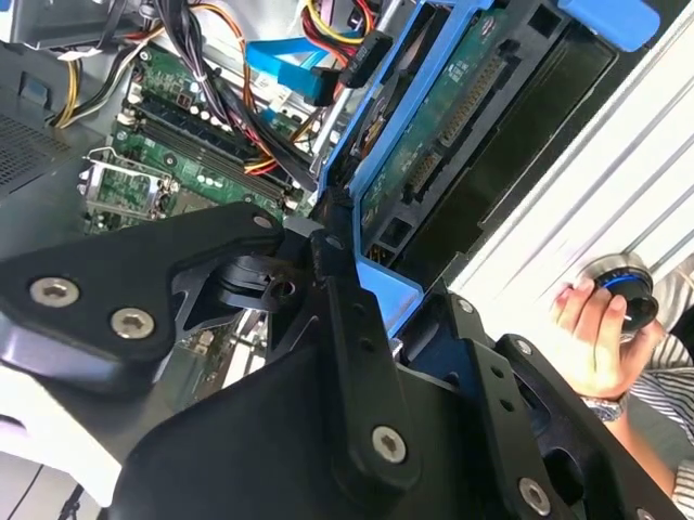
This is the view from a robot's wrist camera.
Camera distance of the spot at pixel (x=46, y=417)? 6.1 centimeters from the camera.
Camera distance of the spot at pixel (x=62, y=211)? 36.0 centimeters from the camera.
Camera distance of the spot at pixel (x=566, y=489)? 8.9 centimeters from the camera.
Camera distance of the spot at pixel (x=564, y=340)? 43.9 centimeters from the camera.
Camera distance of the spot at pixel (x=531, y=237)? 42.8 centimeters from the camera.
Camera distance of the spot at pixel (x=548, y=341)? 47.8 centimeters from the camera.
So how far away from us is the spot at pixel (x=20, y=281) in this picture? Close to 6.2 centimeters.
